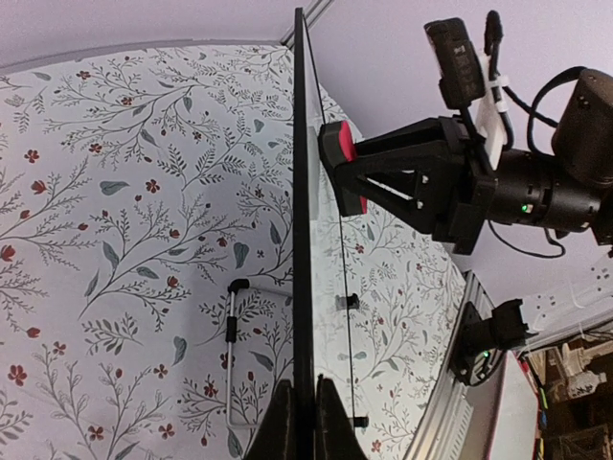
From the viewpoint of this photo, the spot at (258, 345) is 0.323m away.
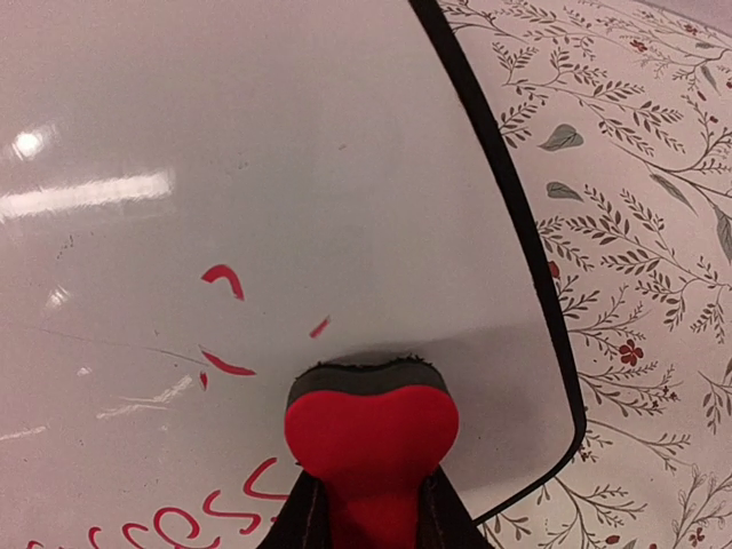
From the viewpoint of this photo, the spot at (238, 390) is 0.090m away.
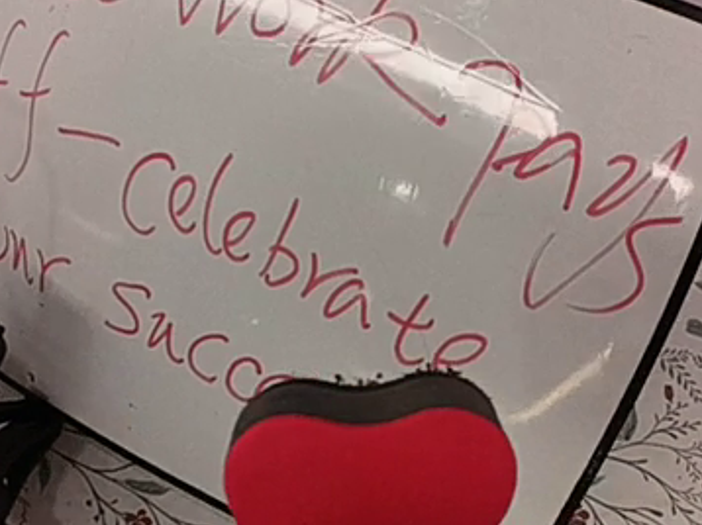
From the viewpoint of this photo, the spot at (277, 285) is 0.289m away.
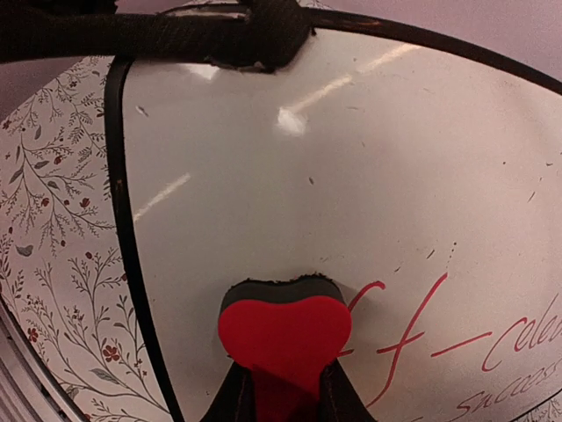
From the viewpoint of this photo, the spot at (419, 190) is 0.089m away.
